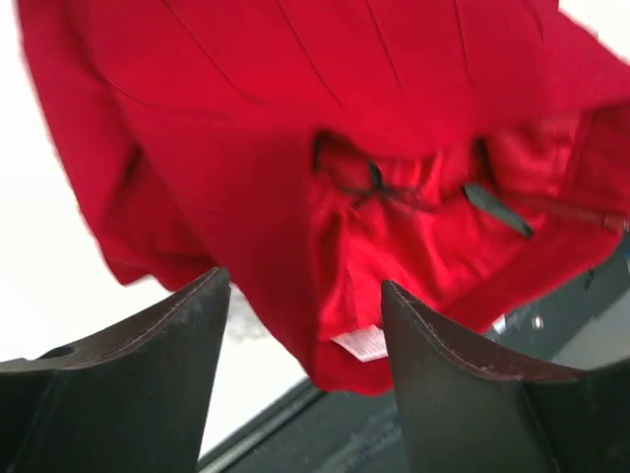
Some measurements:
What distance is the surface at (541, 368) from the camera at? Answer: approx. 6.6 centimeters
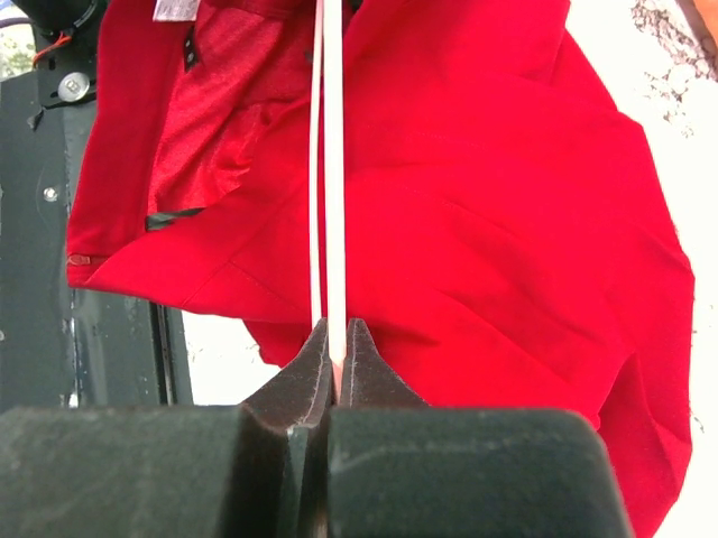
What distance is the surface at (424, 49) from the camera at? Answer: approx. 27.1 centimeters
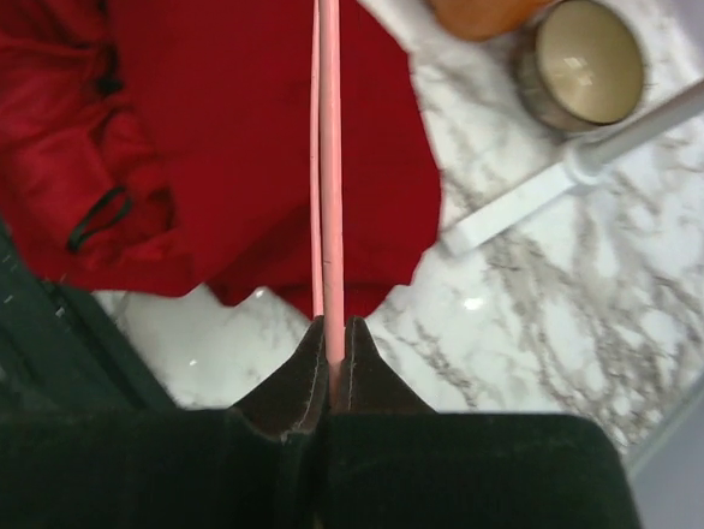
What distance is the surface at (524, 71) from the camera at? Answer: approx. 46.0 centimeters
